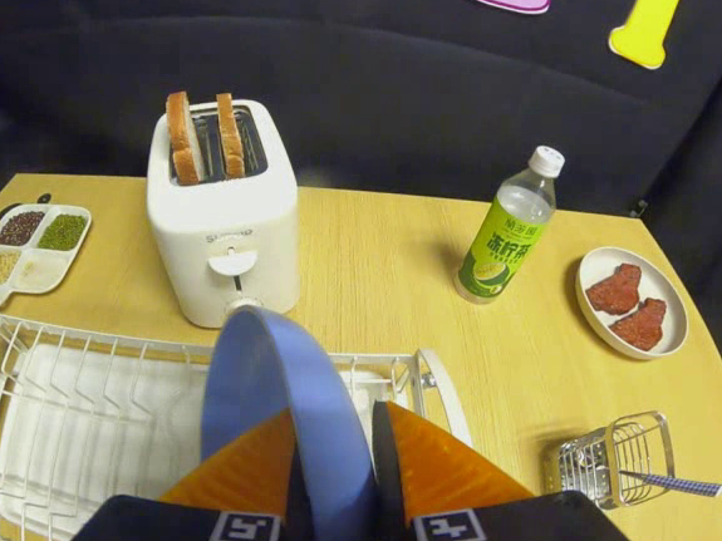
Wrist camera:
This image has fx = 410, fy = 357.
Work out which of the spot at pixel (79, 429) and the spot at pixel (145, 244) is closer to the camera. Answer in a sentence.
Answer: That's the spot at pixel (79, 429).
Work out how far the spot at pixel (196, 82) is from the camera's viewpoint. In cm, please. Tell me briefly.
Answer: Close to 45.5 centimeters.
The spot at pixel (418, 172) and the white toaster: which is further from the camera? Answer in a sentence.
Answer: The spot at pixel (418, 172) is farther.
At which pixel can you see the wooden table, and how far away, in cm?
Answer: (391, 276), 48.0 centimeters
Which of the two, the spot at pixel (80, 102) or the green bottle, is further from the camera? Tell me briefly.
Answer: Farther: the spot at pixel (80, 102)
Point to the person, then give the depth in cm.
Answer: I'd need a view that shows the person, and this one doesn't.
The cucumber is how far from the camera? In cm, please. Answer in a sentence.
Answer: I don't see the cucumber anywhere in the frame.
